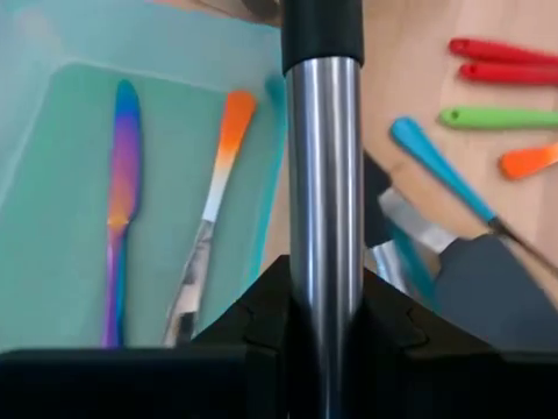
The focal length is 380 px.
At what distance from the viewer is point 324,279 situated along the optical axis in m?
0.072

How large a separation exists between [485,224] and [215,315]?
206 mm

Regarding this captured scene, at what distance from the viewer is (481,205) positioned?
278 mm

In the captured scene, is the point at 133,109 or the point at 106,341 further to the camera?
the point at 133,109

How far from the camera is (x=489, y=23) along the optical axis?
328 mm

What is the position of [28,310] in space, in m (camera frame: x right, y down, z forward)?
(-0.157, 0.063, 0.236)

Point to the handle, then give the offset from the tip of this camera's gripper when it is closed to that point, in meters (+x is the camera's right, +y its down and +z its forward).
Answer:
(321,175), offset (-0.003, -0.024, -0.038)

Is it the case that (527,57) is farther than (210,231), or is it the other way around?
(527,57)

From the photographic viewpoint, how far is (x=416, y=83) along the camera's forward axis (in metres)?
0.305

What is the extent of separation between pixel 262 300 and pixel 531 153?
303 mm

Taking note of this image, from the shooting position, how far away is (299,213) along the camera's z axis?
0.244 feet

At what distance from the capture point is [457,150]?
11.51 inches

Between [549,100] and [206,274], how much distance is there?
1.026 ft

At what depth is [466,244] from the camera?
0.762ft

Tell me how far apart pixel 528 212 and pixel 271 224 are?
0.197 m

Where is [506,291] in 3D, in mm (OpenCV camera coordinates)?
(145, 52, 238)

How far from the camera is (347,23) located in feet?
0.236
